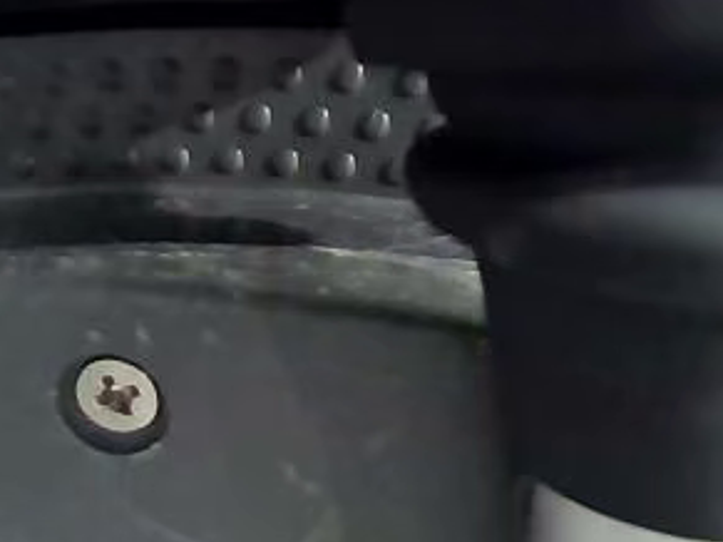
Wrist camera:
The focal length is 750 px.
camera range to pixel x=396, y=361 (millimetres): 68
direct distance pixel x=396, y=361–pixel x=428, y=165 (millimetres): 18
depth of pixel x=8, y=381 (millimetres): 77
